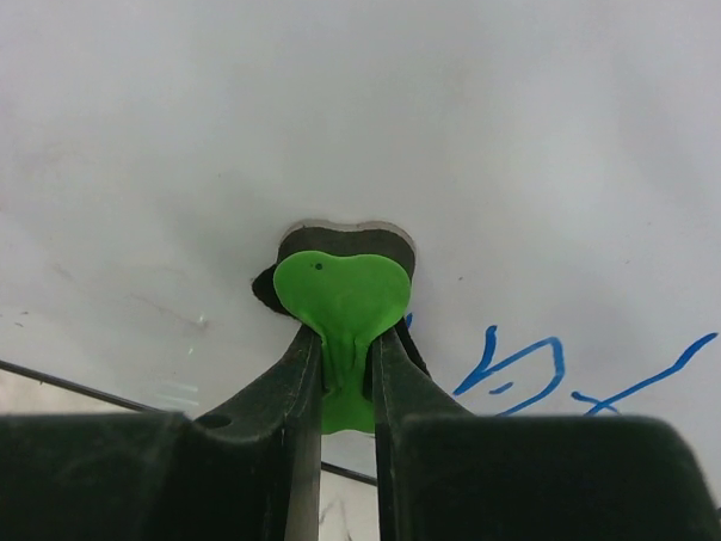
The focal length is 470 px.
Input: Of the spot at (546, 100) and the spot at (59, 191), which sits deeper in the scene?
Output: the spot at (59, 191)
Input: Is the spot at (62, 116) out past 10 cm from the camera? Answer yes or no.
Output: yes
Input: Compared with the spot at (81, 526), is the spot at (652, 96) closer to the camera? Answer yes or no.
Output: no
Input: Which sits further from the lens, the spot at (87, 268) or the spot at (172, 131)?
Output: the spot at (87, 268)
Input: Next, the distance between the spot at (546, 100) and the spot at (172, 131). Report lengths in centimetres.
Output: 10.3 cm
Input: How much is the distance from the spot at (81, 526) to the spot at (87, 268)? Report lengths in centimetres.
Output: 16.2 cm
